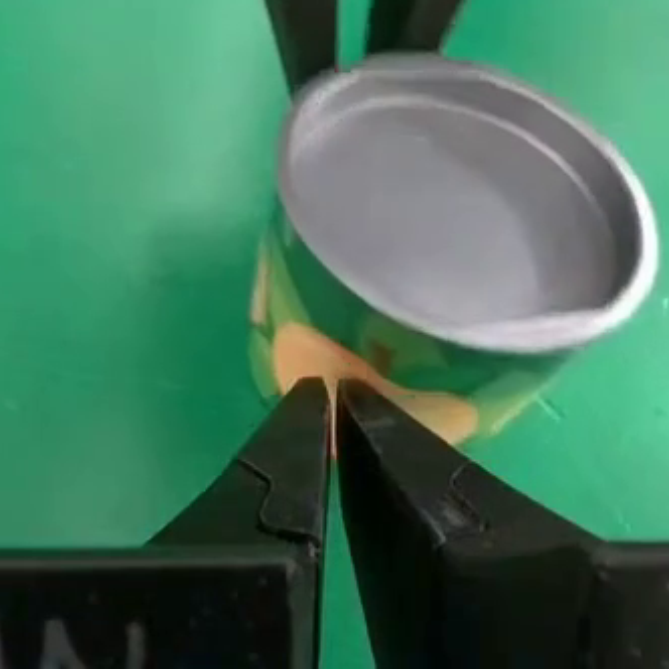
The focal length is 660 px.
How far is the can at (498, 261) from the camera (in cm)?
10.2
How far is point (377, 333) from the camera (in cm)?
9.8
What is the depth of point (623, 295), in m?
0.10
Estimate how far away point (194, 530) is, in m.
0.06
